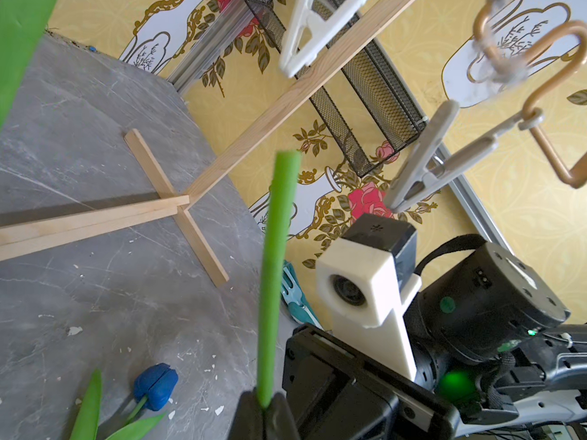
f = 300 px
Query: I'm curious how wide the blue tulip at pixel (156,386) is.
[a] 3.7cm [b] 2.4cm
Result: [a] 3.7cm
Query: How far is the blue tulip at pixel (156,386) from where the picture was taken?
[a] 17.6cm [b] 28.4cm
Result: [b] 28.4cm
